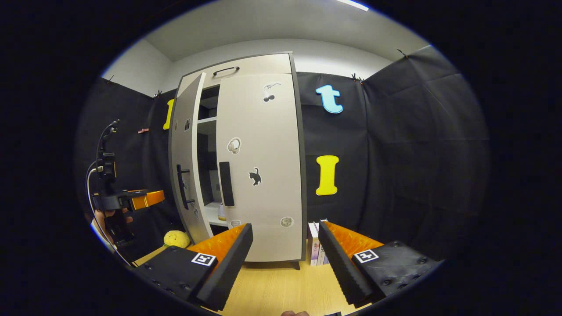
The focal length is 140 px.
Taking pixel (236, 181) as the reference, pixel (314, 116) is farther away by 53.1 cm.
The photo places pixel (258, 241) at a depth of 42.6 cm.
Comparing how far pixel (293, 149) and pixel (335, 165) are from the camera, the nearer is pixel (293, 149).
By my estimate, pixel (296, 142) is 42.1 cm from the camera.
